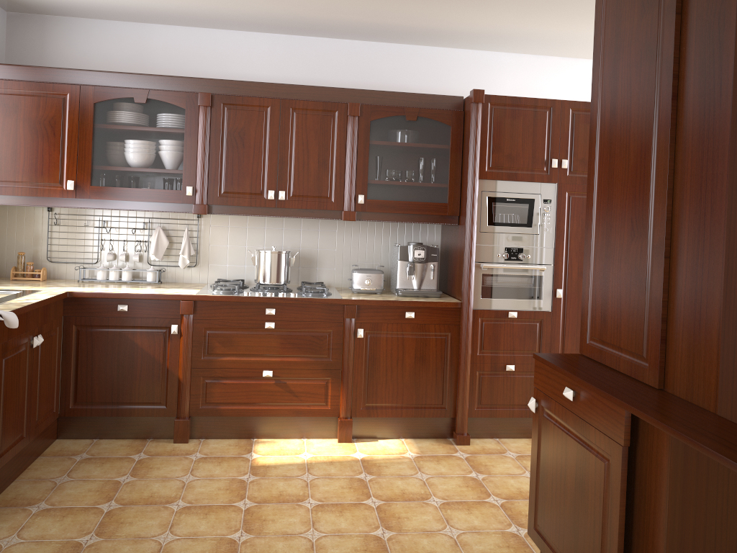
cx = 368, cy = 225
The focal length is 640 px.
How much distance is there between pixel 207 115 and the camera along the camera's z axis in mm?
3605

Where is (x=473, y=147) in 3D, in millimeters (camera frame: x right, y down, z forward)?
(599, -444, 3639)

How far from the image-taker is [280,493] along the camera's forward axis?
9.49 feet

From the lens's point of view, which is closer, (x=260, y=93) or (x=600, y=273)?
(x=600, y=273)

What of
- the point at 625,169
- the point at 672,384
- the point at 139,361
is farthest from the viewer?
the point at 139,361

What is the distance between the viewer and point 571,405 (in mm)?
2035

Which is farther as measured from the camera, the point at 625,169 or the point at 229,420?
the point at 229,420

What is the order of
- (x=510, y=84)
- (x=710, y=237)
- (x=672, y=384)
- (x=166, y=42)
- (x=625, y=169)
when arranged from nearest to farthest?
(x=710, y=237) → (x=672, y=384) → (x=625, y=169) → (x=166, y=42) → (x=510, y=84)

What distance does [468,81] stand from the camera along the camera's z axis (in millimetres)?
4297

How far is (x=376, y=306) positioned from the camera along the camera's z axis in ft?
12.0

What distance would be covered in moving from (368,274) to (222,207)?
0.96 metres

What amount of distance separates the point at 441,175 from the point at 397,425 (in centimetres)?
149

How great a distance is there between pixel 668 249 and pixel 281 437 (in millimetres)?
2491

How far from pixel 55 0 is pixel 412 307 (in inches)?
106

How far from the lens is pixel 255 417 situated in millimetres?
3586

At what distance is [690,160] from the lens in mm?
1788

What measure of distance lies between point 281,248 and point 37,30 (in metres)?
2.01

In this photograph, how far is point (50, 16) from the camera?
395 centimetres

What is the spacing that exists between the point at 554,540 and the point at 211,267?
267cm

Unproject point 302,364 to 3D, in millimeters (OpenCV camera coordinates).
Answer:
(-372, 786, 3595)

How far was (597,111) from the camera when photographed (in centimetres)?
230

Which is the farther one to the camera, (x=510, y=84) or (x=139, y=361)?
(x=510, y=84)

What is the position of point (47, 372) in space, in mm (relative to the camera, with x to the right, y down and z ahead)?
(-1626, 744, 3219)
